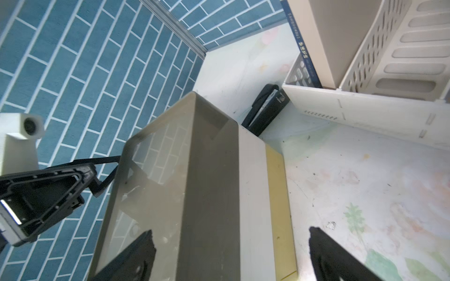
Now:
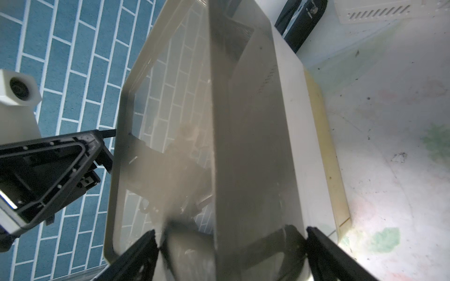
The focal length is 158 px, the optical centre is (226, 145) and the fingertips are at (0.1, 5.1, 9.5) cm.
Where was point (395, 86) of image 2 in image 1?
[330, 169]
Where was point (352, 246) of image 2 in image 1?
out of view
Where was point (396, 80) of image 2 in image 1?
[331, 165]
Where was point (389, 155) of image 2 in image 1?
[325, 222]
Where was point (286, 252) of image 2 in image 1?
out of view
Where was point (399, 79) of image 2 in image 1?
[332, 165]
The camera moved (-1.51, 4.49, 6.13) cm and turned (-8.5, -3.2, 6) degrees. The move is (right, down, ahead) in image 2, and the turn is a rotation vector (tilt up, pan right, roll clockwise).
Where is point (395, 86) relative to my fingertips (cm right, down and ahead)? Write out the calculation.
Same point in image 1: (330, 169)
Lens distortion: small
Corrected for the turn = (330, 169) rotated by (8.5, 3.2, -6) degrees = (343, 134)
Parallax in x = 343 - 395 = -52 px
Pixels from centre = 343 - 226 = 117 px
Depth = (focal length × move right - pixels from centre × move ahead) / parallax = (158 × (-1.51) - 117 × 6.13) / (-52) = (-238.58 - 717.21) / (-52) = -955.79 / (-52) = 18.4 cm
Right of the camera ≈ 19.6 cm
Down from the camera ≈ -6.4 cm
Offset = (right, down, depth) - fingertips = (19.6, -6.4, 18.4) - (0.1, 5.1, 9.5) = (19.5, -11.5, 8.9) cm
Between the fingers? no
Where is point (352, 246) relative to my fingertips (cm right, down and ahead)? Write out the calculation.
Same point in image 1: out of view, so can't triangulate
Depth by eye ≈ 19.2 cm
Right of the camera ≈ 15.3 cm
Down from the camera ≈ 11.4 cm
Offset = (right, down, depth) - fingertips = (15.3, 11.4, 19.2) - (0.1, 5.1, 9.5) = (15.2, 6.3, 9.7) cm
Between the fingers? no
